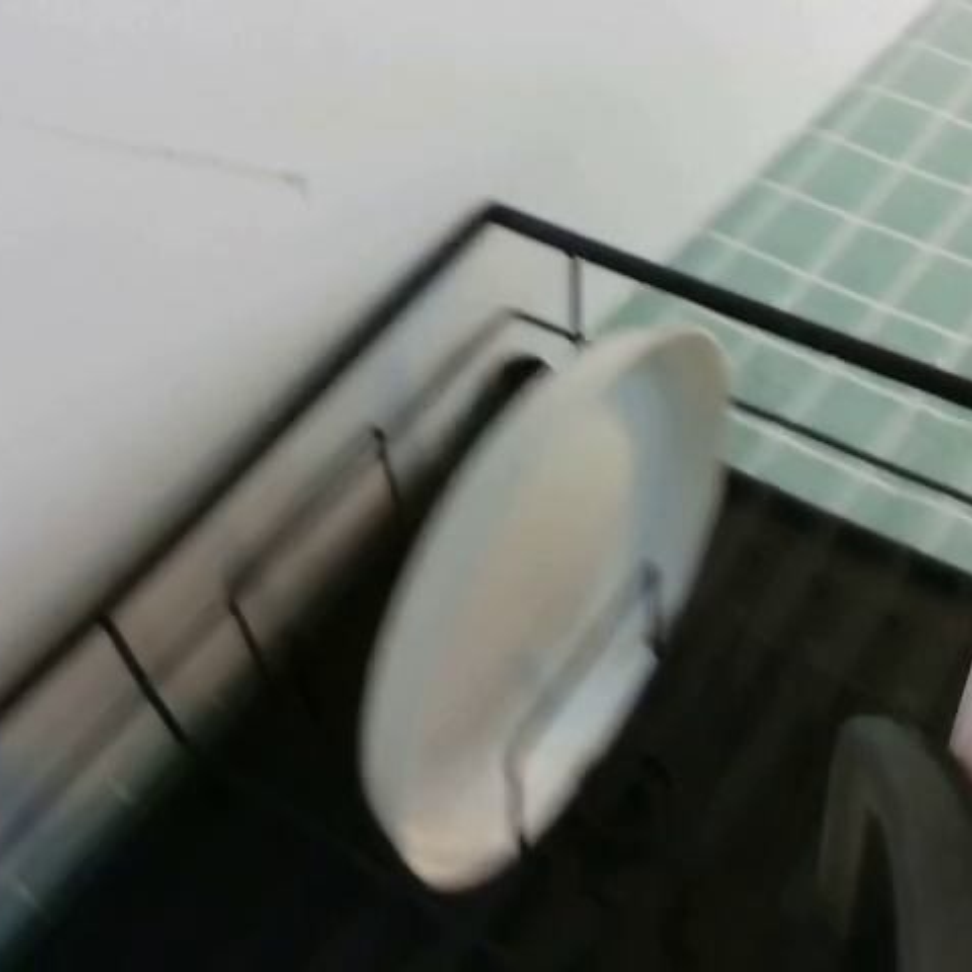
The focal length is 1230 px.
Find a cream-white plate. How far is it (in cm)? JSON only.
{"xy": [594, 484], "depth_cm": 40.1}
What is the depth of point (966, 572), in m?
0.520
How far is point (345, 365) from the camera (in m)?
0.464
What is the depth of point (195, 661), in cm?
48.1
